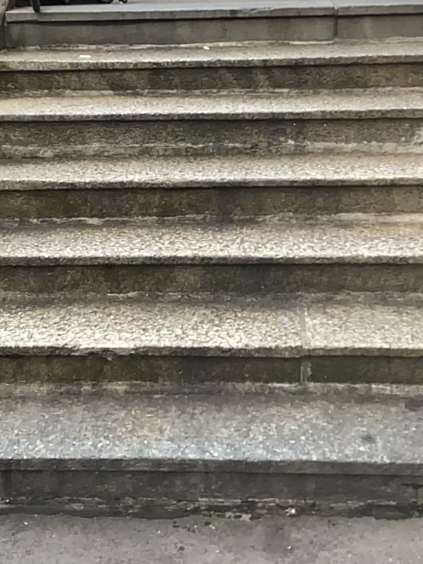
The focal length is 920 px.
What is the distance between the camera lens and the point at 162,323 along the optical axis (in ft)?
9.70

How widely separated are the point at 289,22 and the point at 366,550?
7.82ft

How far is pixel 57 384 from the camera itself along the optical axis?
9.41 feet

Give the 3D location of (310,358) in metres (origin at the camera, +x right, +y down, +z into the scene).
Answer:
(0.30, 0.23, 2.87)

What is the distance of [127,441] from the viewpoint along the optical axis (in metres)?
2.66

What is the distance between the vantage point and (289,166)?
11.1 feet

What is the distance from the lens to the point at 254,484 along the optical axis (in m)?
2.64

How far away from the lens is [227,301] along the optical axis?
9.92 feet

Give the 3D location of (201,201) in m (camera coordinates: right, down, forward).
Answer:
(-0.04, -0.29, 3.36)

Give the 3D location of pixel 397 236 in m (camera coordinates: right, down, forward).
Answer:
(0.63, -0.16, 3.13)

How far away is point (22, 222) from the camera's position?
3279 millimetres

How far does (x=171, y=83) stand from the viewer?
3852mm

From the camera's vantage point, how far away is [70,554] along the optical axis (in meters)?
2.49
